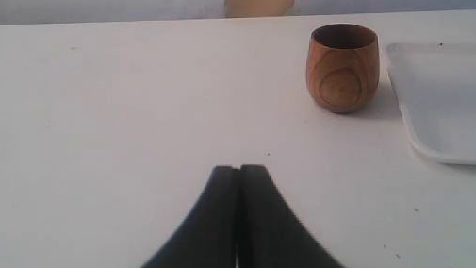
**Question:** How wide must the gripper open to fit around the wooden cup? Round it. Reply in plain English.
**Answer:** Around 6 cm, I'd say.

